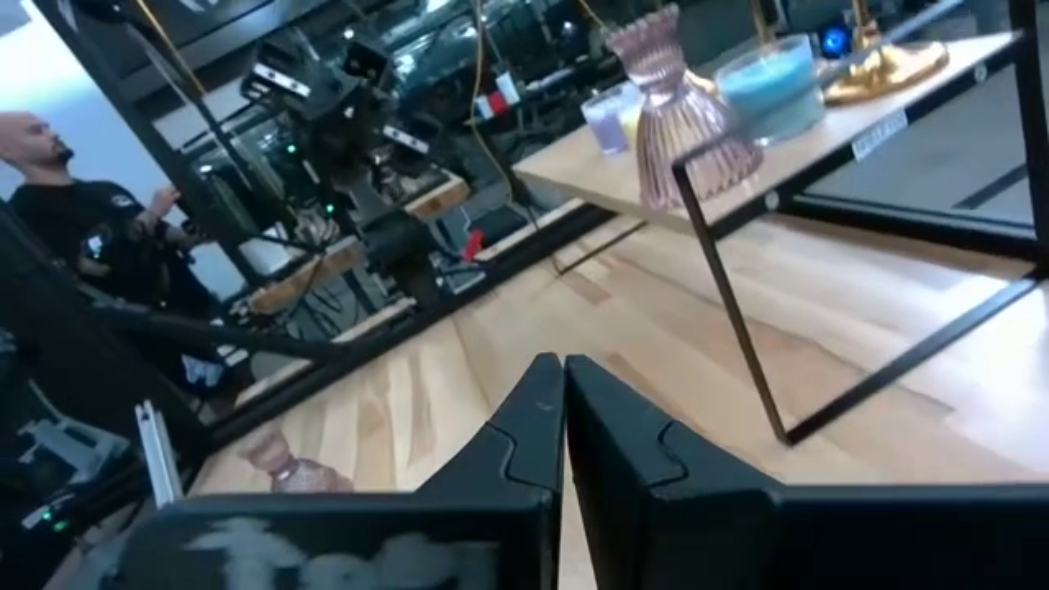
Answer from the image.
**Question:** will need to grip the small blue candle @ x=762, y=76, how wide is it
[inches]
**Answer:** In reality, the small blue candle @ x=762, y=76 is 1.8 in wide.

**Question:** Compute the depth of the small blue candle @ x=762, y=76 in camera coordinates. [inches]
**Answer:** Measured from the camera, the small blue candle @ x=762, y=76 is 11.1 in away.

